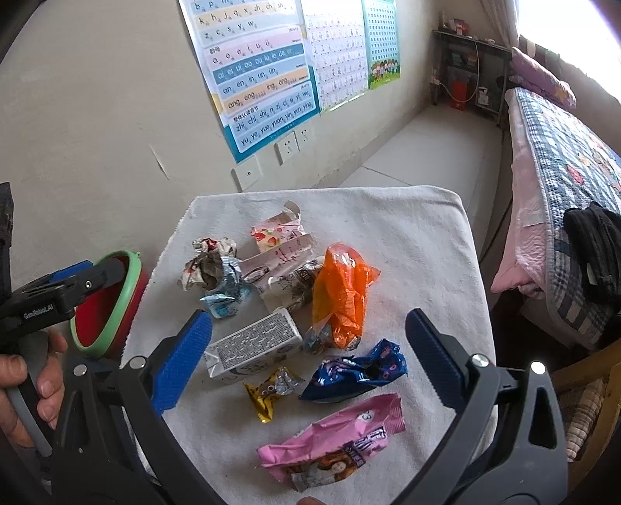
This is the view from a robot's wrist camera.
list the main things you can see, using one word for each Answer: wrappers, boxes, cloth, gripper, hand, container, posters, sockets, bed, pillow, shelf
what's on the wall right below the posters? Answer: there are white electrical sockets on the wall just below the posters.
how far between the gold wrapper near <270, 390> and the small white carton near <254, 346>
Measure in mm. Answer in JSON. Answer: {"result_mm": 50}
Is the white cloth near <408, 232> out past 470 mm from the camera? Answer in JSON. Answer: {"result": false}
What's the 3D distance the blue wrapper near <355, 371> to the white cloth near <408, 232>? Measure in mm. Answer in JSON. Answer: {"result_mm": 223}
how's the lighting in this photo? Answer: dim indoors, with a bright, overexposed window
